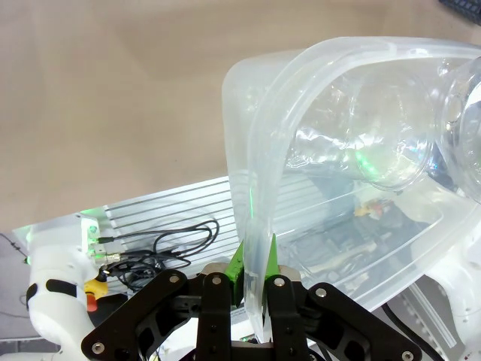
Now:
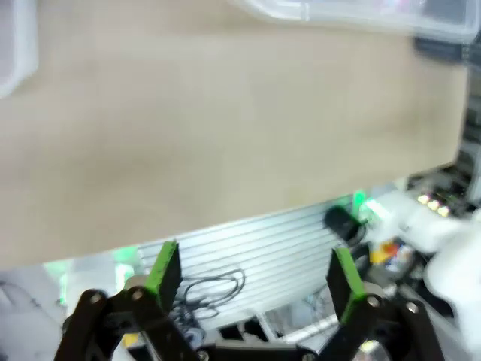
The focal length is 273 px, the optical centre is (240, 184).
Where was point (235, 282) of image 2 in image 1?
[208, 232]
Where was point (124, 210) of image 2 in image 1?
[74, 172]
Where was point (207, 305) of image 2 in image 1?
[179, 255]
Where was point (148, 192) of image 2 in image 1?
[99, 151]
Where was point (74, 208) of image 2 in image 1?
[21, 174]
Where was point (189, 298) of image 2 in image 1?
[159, 248]
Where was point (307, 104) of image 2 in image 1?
[299, 47]
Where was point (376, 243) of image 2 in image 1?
[361, 199]
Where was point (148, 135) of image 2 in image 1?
[94, 86]
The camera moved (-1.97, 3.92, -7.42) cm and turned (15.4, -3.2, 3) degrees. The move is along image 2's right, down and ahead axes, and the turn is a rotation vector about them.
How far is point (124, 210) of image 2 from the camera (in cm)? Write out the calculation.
Match in image 1: (74, 172)
Lens distortion: too large to triangulate
Depth: about 37.5 cm
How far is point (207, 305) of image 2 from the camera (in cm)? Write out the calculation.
Match in image 1: (179, 255)
Lens distortion: too large to triangulate
Depth: about 70.3 cm
